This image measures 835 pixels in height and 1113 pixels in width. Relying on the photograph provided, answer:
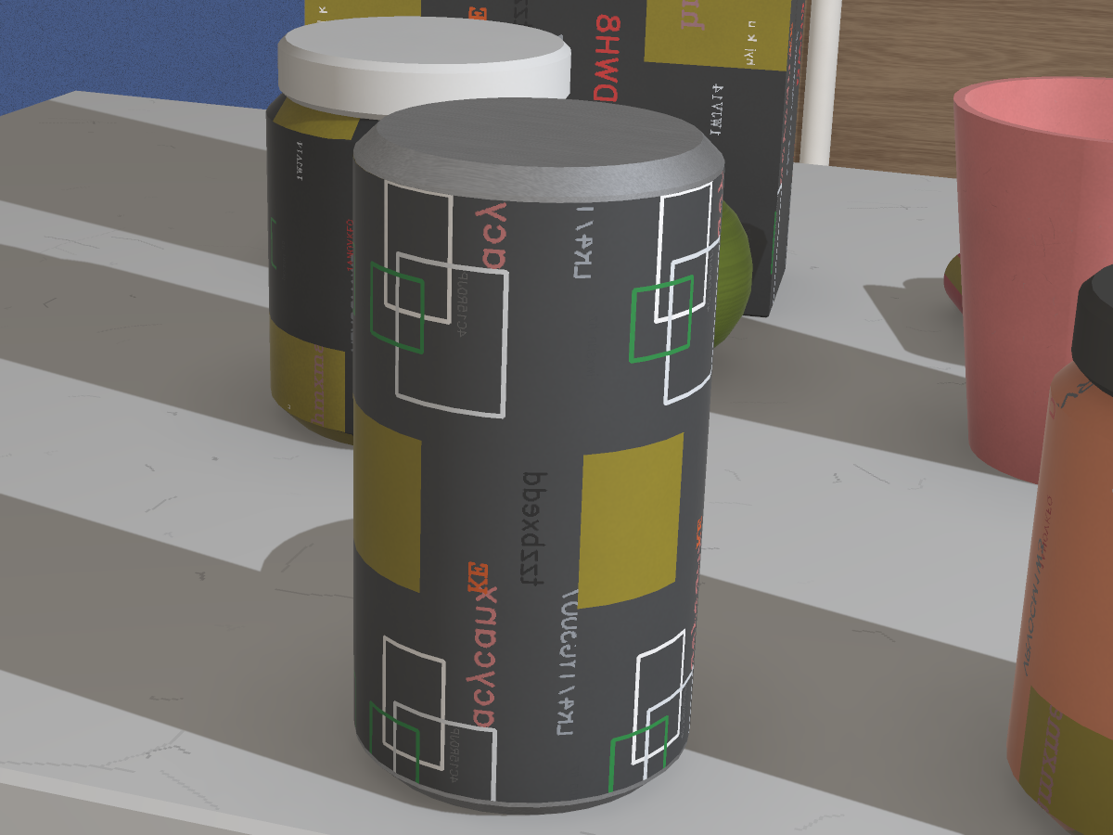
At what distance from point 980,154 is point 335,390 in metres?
0.179

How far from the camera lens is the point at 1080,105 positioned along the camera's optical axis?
0.574 metres

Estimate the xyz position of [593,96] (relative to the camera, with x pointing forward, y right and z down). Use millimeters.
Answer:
(661, 12, -104)

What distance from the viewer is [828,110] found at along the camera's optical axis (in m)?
1.907

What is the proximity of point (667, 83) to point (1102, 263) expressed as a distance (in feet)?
0.629

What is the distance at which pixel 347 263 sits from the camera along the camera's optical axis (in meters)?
0.527

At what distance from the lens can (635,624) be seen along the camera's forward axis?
36.6cm

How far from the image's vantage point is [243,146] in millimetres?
889

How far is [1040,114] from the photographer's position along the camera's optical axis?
572 millimetres

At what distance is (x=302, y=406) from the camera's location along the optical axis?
0.551 m

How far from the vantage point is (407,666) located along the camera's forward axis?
1.212ft

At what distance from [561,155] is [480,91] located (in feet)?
0.584

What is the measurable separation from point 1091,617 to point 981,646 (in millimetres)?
96

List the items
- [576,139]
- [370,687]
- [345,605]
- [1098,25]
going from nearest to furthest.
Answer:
[576,139] → [370,687] → [345,605] → [1098,25]

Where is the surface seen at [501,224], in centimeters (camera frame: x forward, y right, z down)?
(33.4, -0.9, -3.2)

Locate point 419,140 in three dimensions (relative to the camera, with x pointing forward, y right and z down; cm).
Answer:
(35.0, -2.4, -4.8)

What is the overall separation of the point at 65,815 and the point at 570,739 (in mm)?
97

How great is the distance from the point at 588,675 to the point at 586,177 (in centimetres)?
9.1

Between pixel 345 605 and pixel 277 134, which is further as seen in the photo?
pixel 277 134

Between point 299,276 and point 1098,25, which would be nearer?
point 299,276

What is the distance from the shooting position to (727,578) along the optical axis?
1.568 feet

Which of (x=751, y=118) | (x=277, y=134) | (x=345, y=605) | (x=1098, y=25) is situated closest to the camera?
(x=345, y=605)
